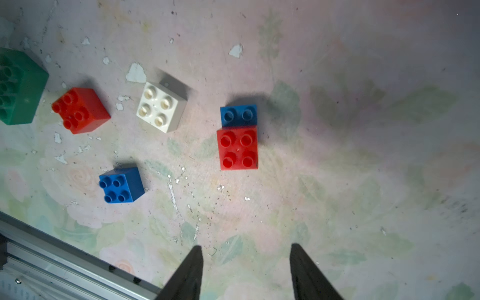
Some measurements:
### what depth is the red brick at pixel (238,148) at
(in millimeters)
136 millimeters

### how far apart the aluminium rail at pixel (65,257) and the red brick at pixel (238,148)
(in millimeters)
323 millimeters

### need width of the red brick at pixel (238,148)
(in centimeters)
3.2 centimeters

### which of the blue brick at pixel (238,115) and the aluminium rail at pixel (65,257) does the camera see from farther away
the aluminium rail

